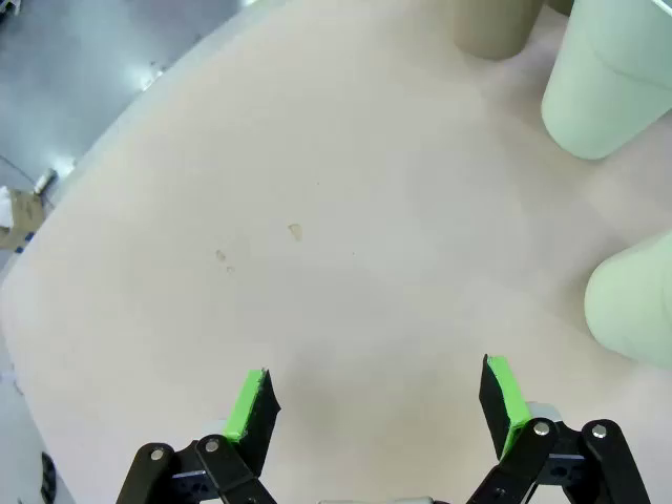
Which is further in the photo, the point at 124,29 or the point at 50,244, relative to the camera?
the point at 124,29

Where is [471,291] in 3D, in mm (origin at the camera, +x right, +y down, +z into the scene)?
(84, 20, 231)

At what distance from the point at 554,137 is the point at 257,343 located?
25.5 cm

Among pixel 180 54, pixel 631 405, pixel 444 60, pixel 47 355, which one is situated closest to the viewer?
pixel 631 405

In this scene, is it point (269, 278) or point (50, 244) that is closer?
point (269, 278)

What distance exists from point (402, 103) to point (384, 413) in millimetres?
214

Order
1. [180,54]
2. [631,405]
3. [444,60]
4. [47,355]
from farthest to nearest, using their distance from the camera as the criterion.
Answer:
[180,54] → [47,355] → [444,60] → [631,405]

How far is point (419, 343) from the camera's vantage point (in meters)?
0.233

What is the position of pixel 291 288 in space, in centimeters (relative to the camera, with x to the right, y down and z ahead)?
(-3.2, 2.0, 25.5)

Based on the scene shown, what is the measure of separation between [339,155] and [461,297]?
0.127m

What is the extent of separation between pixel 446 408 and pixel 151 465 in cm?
19.0

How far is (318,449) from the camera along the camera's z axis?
23.7cm

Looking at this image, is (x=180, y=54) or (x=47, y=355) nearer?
(x=47, y=355)

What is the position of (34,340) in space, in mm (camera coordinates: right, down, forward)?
(-329, 88, 309)

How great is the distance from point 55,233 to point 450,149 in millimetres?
381

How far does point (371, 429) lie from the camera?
23.2cm

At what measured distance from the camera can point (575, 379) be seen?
208 mm

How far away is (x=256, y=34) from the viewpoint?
294 millimetres

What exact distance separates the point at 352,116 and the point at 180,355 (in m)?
0.221

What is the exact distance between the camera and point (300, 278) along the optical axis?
255 millimetres

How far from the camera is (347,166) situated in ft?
0.848

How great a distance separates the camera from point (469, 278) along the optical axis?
0.232 metres

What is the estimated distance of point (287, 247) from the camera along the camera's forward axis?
260 millimetres
